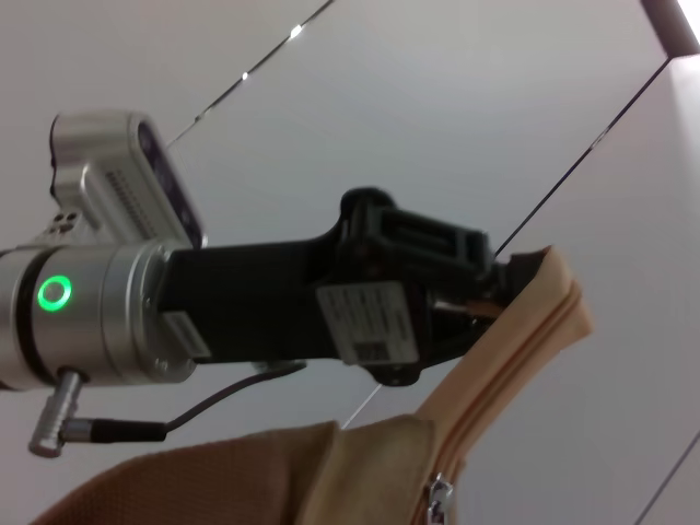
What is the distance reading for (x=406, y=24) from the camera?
807 mm

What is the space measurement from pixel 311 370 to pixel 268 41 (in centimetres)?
39.1

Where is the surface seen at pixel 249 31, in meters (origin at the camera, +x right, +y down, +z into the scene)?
(-0.118, -0.255, 0.730)

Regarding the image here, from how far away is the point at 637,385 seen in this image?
2.664 feet

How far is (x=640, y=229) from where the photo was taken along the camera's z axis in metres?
0.888

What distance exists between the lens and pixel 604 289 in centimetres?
85.9

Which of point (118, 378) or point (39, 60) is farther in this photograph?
point (39, 60)

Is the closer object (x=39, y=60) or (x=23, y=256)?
(x=23, y=256)

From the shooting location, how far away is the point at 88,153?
0.399m

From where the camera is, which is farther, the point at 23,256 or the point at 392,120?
the point at 392,120

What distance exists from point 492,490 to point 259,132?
48.0cm

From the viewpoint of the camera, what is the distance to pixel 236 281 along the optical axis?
32.2 cm

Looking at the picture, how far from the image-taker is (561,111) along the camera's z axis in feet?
3.021

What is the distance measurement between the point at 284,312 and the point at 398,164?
1.774 ft

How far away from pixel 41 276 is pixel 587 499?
0.671 meters

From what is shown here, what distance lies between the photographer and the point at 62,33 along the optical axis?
654mm

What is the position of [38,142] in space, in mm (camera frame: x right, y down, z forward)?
(-314, -120, 659)
